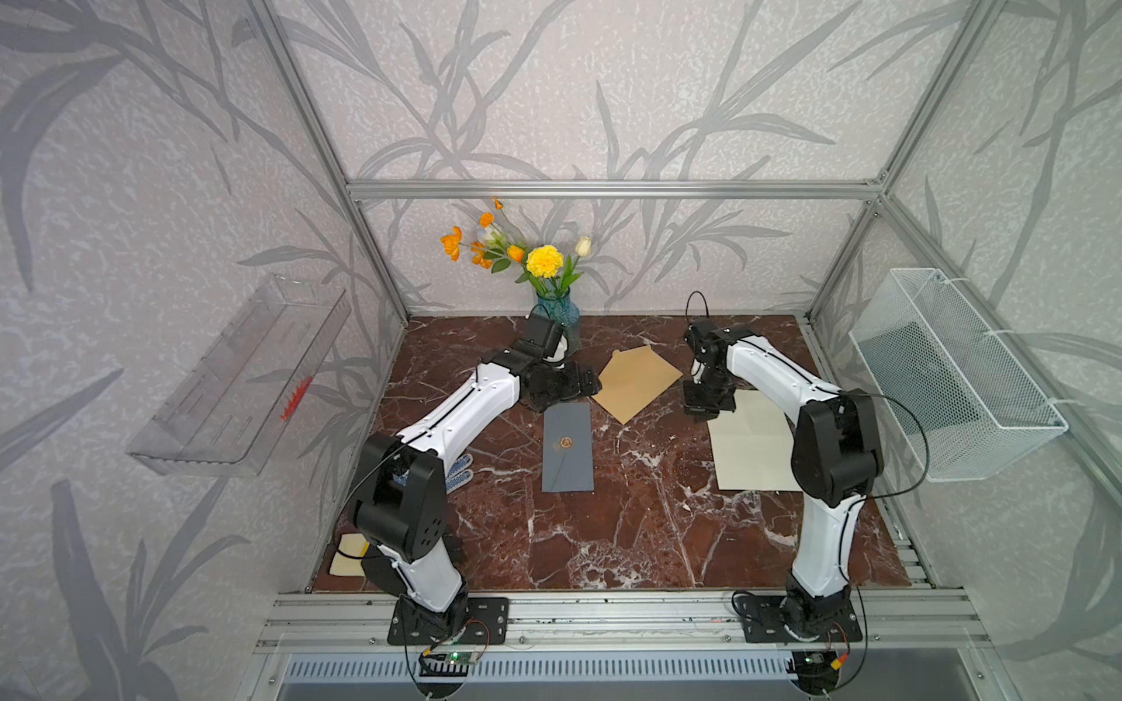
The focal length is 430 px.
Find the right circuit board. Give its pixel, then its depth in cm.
(816, 673), 70.2 cm
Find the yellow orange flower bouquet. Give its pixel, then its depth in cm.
(493, 245), 102.9 cm
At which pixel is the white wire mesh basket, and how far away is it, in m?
(980, 420), 0.607 m
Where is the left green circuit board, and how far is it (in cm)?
(468, 659), 70.9 cm
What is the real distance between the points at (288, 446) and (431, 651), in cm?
45.4
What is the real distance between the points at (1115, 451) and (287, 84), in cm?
139.1
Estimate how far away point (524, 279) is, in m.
0.984
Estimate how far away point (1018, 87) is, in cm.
68.5
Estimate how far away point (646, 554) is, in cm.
82.5
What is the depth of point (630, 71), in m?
0.809
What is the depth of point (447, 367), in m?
1.120
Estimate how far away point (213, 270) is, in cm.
65.3
